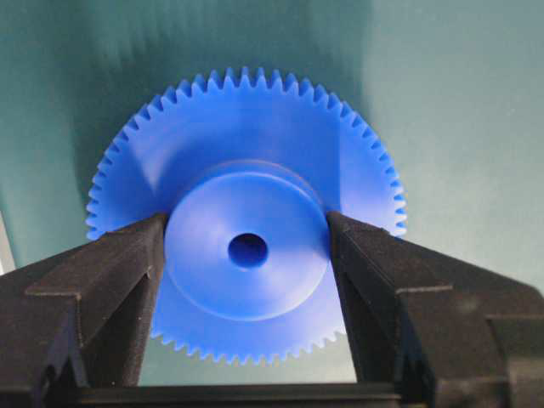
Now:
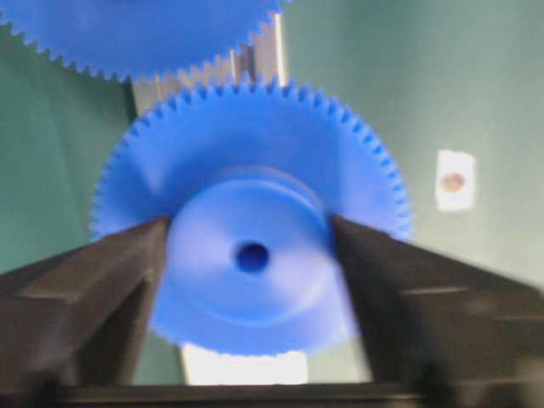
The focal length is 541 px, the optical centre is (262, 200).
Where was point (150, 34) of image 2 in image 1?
out of view
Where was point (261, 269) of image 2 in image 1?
moved
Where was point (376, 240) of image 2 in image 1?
on the gripper
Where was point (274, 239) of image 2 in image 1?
moved
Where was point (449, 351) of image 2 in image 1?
on the gripper
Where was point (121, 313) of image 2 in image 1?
on the gripper
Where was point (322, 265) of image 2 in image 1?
moved
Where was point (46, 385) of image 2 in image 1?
on the gripper
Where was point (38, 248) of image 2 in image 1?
out of view
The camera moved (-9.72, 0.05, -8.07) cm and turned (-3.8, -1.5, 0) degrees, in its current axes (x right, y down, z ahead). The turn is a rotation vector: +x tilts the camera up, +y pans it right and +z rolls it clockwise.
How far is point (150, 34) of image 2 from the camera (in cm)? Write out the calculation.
Match in image 1: out of view, so can't triangulate
Depth by eye ~ 18.0 cm
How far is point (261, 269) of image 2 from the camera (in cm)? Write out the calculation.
Match in image 1: it moved, so can't triangulate
Depth by eye ~ 14.0 cm
